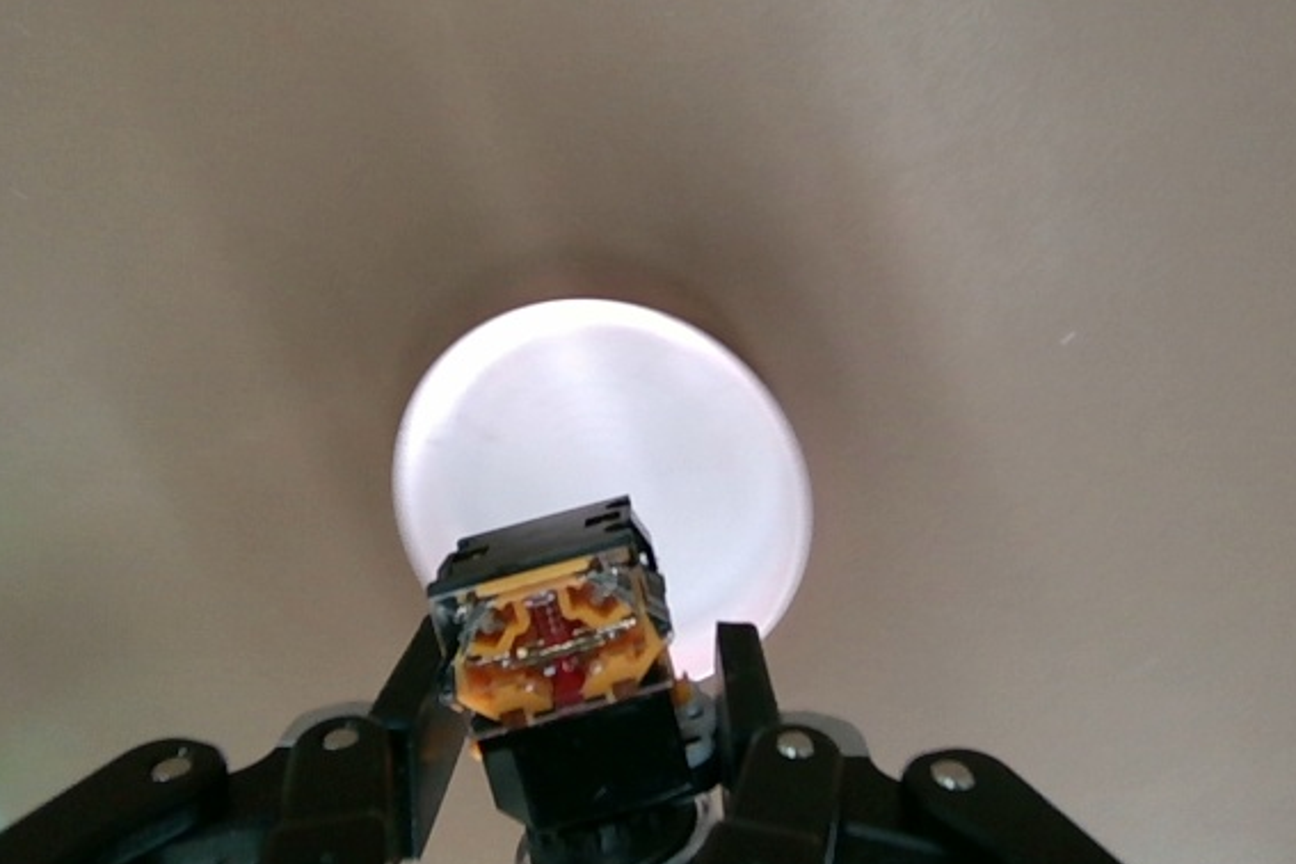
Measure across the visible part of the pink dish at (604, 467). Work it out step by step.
Actual size ≈ 18.4 cm
Edge pixels: (410, 401), (810, 538)
Size in the image = √((810 − 410)² + (538 − 401)²) = 423 px
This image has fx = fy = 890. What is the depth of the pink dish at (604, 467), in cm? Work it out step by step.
Distance = focal length × actual size ÷ size in the image = 890 × 18.4 ÷ 423 = 38.7 cm
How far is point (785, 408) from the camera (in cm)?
37.7
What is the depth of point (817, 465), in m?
0.380
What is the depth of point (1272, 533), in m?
0.350
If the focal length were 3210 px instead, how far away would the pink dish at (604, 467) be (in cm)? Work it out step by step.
Distance = focal length × actual size ÷ size in the image = 3210 × 18.4 ÷ 423 = 139.6 cm
